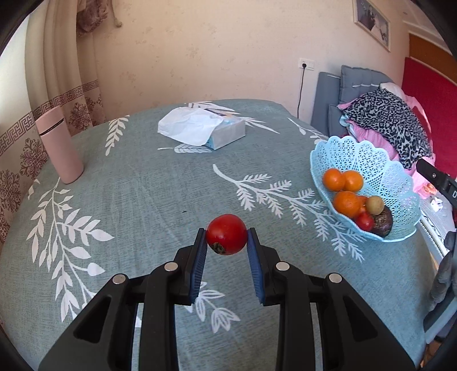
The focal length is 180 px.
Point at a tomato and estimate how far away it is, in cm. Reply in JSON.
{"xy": [226, 234], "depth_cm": 11.1}
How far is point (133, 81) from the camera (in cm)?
83.5
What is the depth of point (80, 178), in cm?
27.5
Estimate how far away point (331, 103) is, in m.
1.235
